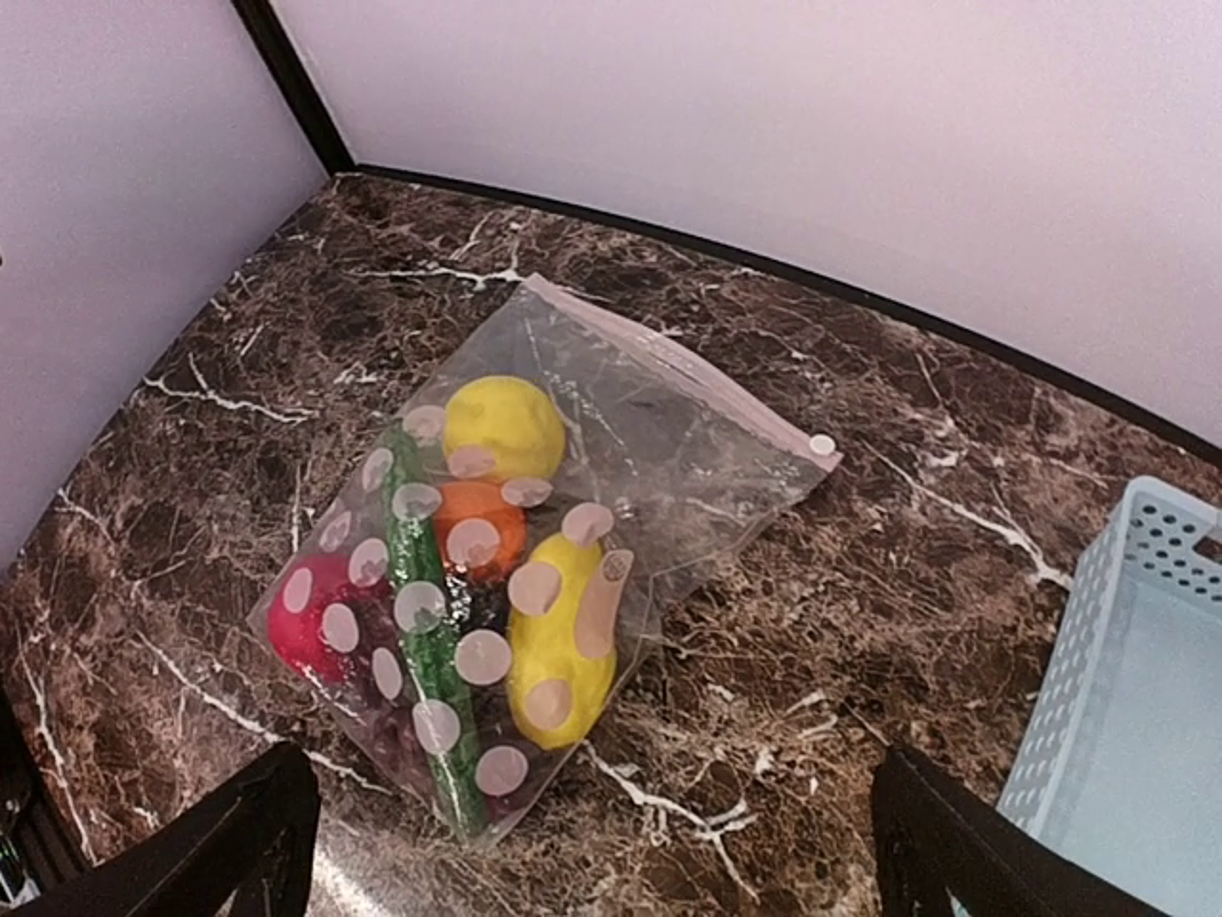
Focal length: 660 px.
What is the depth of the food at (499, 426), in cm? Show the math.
Physical size ≈ 7.5 cm
Edges: (443, 426), (564, 426)
Size in the image = 564 - 443 = 121 px
Distance = focal length × physical size / size in the image = 660 × 7.5 / 121 = 40.9 cm
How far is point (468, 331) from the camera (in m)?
0.52
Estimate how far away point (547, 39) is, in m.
0.45
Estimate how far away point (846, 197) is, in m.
0.43
